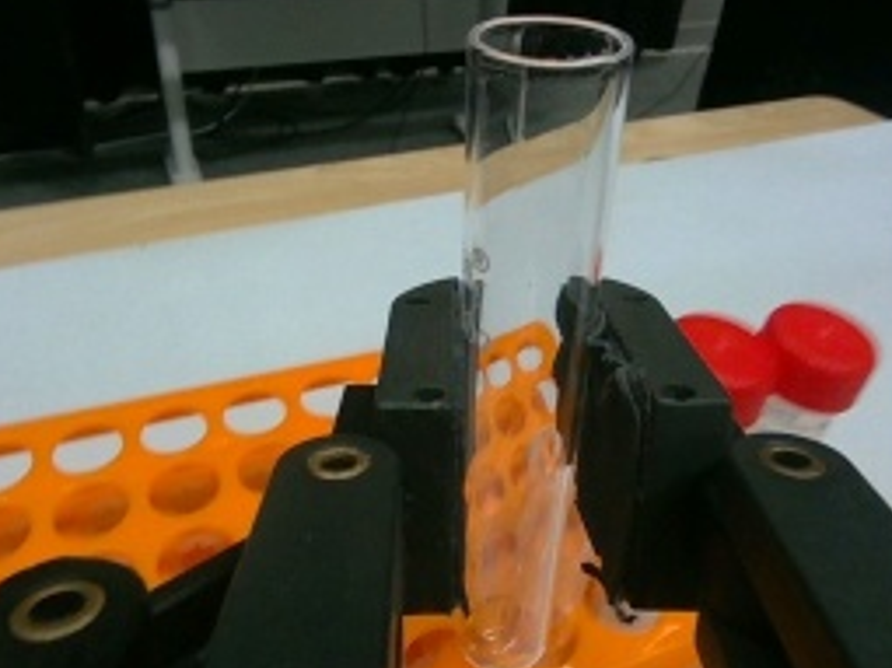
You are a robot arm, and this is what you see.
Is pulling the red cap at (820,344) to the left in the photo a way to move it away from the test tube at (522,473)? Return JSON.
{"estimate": "no"}
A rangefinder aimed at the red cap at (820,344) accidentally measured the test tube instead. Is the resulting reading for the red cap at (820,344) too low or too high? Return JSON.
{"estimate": "too low"}
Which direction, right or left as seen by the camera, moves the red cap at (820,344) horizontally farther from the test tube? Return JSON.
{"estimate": "right"}
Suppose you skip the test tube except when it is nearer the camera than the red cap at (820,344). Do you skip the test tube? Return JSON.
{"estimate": "no"}
